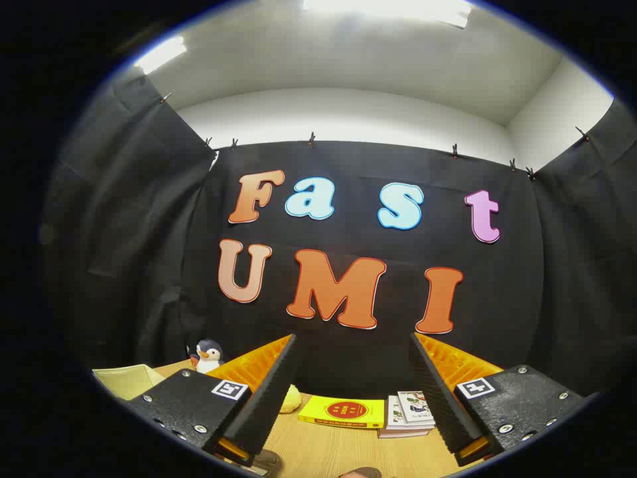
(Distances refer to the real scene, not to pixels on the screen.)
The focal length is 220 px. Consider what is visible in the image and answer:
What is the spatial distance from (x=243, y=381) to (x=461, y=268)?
961 millimetres

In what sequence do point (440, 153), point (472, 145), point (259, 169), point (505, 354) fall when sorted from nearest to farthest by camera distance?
point (505, 354)
point (440, 153)
point (259, 169)
point (472, 145)

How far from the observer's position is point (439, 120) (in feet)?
4.950

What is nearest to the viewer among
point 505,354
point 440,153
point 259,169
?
point 505,354

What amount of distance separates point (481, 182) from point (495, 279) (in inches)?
23.92

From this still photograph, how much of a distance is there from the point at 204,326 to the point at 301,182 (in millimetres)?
1104

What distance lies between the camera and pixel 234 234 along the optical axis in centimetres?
110.2

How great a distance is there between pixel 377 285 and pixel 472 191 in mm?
747

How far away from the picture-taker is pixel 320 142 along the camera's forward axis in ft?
3.950

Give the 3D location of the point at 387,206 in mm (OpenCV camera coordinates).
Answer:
(311, -177, 957)

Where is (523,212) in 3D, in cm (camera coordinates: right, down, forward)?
(109.0, -18.6, 78.5)

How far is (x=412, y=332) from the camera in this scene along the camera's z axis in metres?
0.747

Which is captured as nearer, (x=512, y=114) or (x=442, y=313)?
(x=442, y=313)

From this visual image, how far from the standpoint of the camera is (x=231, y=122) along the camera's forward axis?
180.0cm

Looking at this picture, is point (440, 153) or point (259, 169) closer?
point (440, 153)

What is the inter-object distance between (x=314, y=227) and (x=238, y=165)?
0.759m

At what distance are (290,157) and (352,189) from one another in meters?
0.468

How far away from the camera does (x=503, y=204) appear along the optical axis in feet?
2.729

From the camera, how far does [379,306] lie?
0.814 meters

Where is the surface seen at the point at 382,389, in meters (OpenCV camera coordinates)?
(0.235, 0.729, 0.680)

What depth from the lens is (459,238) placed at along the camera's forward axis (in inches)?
32.76

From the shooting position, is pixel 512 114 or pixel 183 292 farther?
pixel 512 114

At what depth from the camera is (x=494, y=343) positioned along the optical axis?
62.4 cm
